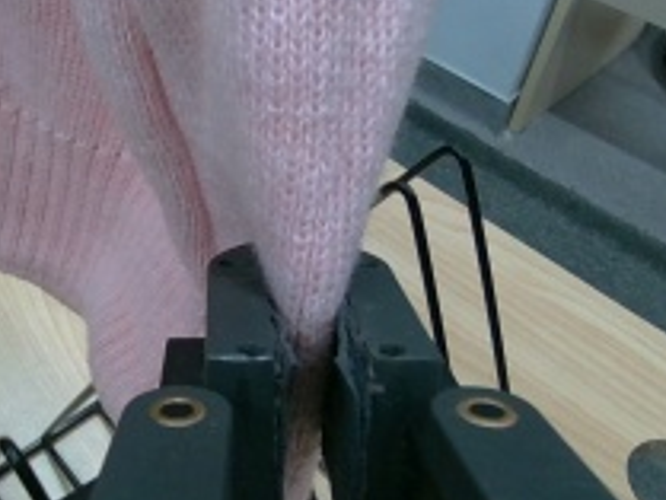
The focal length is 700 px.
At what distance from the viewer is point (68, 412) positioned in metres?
0.33

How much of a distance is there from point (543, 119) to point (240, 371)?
5.291ft

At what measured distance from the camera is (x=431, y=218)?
46.1cm

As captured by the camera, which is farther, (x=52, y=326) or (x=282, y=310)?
(x=52, y=326)

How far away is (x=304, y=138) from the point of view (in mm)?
81

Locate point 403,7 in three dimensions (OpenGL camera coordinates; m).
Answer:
(0.007, 0.026, -0.077)

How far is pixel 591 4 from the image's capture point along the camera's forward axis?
4.672ft

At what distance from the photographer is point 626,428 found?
0.37 meters

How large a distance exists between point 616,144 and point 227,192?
1587 millimetres

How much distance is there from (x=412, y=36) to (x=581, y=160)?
4.981ft

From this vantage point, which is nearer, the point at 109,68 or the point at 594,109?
the point at 109,68

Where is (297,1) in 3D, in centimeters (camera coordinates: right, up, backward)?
(-0.4, 2.7, -7.4)

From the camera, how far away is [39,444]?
0.31m

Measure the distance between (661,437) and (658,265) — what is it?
3.388 feet

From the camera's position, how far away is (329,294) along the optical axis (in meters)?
0.09

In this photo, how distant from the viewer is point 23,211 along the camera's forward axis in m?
0.17

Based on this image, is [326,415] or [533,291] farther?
[533,291]
